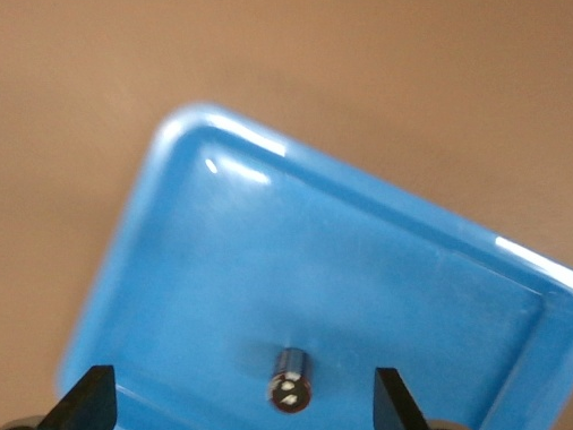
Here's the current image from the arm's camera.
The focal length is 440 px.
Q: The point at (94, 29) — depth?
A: Somewhere near 32.7 cm.
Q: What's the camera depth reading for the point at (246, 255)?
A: Looks like 33.3 cm.
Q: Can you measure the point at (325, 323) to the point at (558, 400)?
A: My estimate is 16.5 cm.
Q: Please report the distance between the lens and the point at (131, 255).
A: Roughly 31.8 cm from the viewpoint.
